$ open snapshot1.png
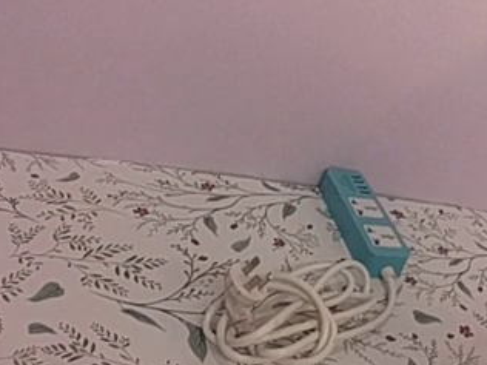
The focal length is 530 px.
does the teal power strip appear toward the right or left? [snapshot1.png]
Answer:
Right
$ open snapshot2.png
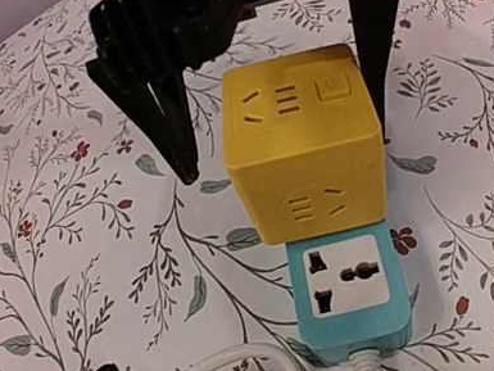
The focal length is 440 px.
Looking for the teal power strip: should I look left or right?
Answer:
Right
